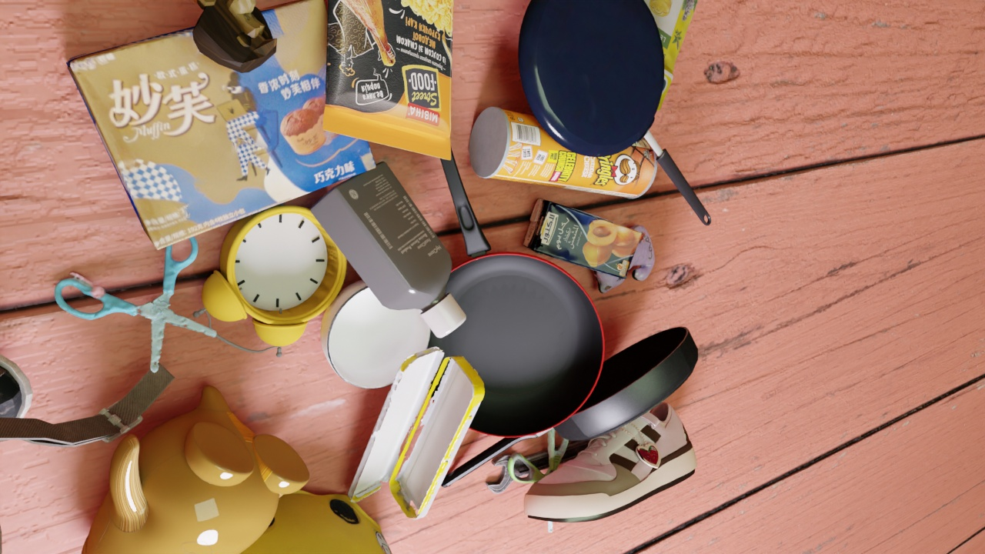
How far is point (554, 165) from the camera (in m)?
0.764
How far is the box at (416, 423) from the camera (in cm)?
75.9
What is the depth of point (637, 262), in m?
0.902
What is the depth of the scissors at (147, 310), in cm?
61.7
